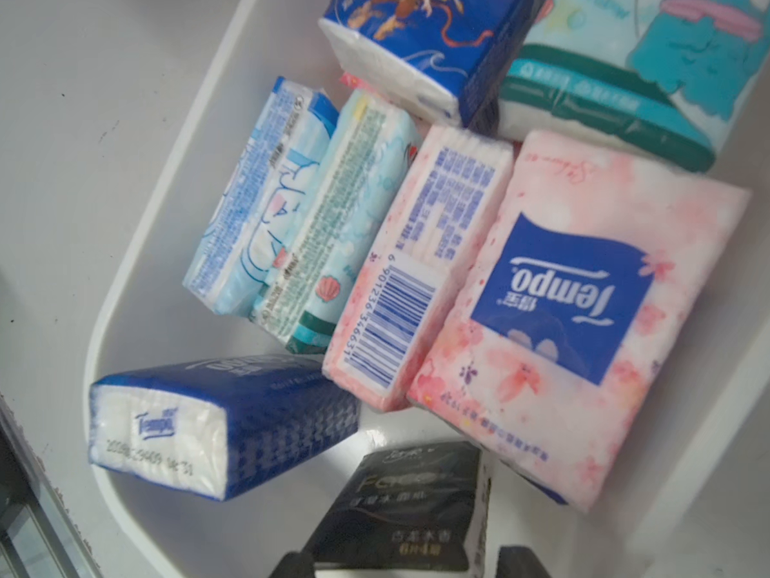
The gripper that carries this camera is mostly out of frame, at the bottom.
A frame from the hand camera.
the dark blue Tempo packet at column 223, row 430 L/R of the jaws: Left.
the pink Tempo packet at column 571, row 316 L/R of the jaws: Right.
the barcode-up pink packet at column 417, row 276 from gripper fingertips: 63 millimetres.
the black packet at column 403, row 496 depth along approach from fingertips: 29 millimetres.
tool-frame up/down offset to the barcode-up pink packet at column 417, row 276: Up by 45 millimetres.
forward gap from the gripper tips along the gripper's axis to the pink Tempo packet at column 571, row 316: 24 millimetres.
